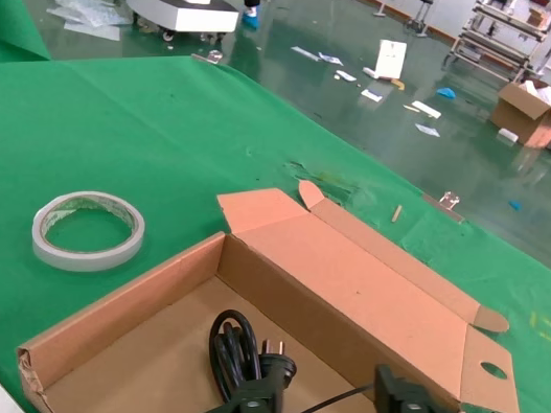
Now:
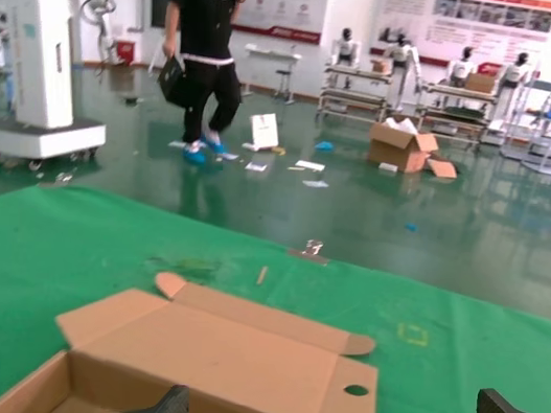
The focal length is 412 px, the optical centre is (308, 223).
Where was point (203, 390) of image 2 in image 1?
[352, 318]
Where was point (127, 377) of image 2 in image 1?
[277, 279]
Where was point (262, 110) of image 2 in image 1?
[392, 36]
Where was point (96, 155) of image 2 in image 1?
[222, 41]
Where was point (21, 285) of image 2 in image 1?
[174, 152]
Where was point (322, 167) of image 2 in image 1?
[438, 115]
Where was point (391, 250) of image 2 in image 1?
[485, 222]
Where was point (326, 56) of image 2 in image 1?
out of view
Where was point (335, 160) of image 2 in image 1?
[451, 110]
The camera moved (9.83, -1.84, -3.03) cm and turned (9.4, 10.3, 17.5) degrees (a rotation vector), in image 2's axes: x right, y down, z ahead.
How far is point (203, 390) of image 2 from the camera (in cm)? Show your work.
In image 1: (352, 318)
Lens distortion: small
With the camera's turn undone = (352, 318) rotated by (-9.4, -10.3, -17.5) degrees = (317, 383)
Disparity in x = 317 - 203 = 114 px
Pixels from centre = 317 - 308 = 9 px
Depth = (focal length × move right - pixels from centre × move ahead) / disparity = (412 × 9.83 - 9 × (-3.03)) / 114 = (4049.96 - (-27.27)) / 114 = 4077.23 / 114 = 35.8 cm
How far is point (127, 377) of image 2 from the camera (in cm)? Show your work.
In image 1: (277, 279)
Lens distortion: small
With the camera's turn undone = (277, 279) rotated by (-9.4, -10.3, -17.5) degrees = (230, 371)
Disparity in x = 230 - 127 = 103 px
Pixels from centre = 230 - 308 = -78 px
Depth = (focal length × move right - pixels from centre × move ahead) / disparity = (412 × 9.83 - (-78) × (-3.03)) / 103 = (4049.96 - 236.34) / 103 = 3813.62 / 103 = 37.0 cm
